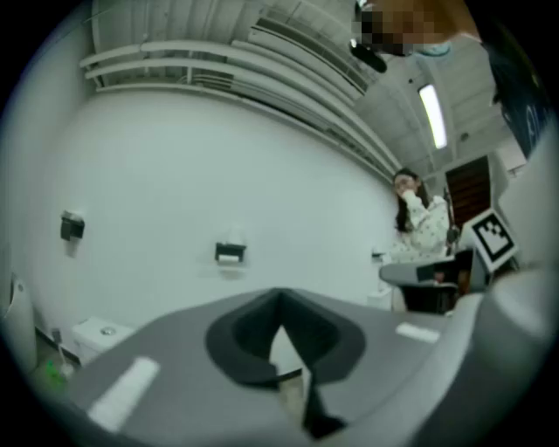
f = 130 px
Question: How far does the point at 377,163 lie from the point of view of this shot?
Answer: 1990 millimetres

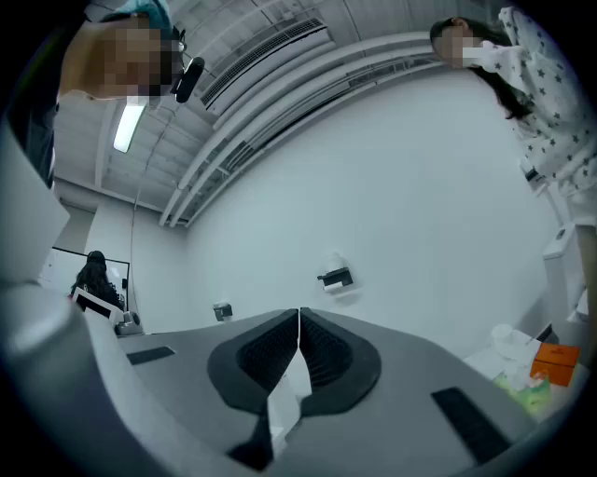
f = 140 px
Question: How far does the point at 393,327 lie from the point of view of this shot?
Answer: 597 millimetres

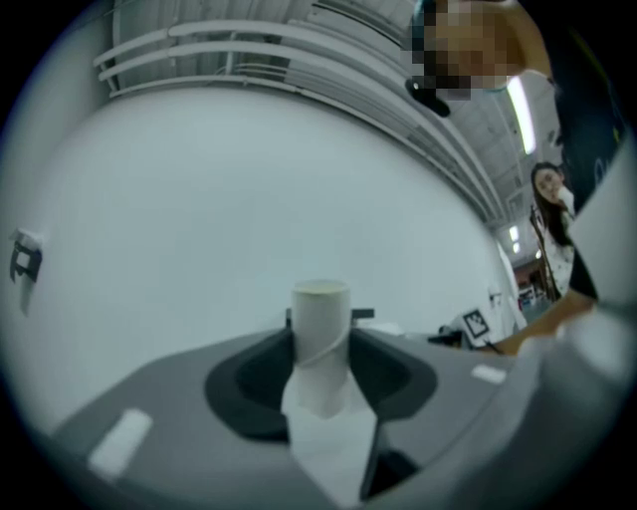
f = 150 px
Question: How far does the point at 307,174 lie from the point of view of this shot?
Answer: 515 millimetres

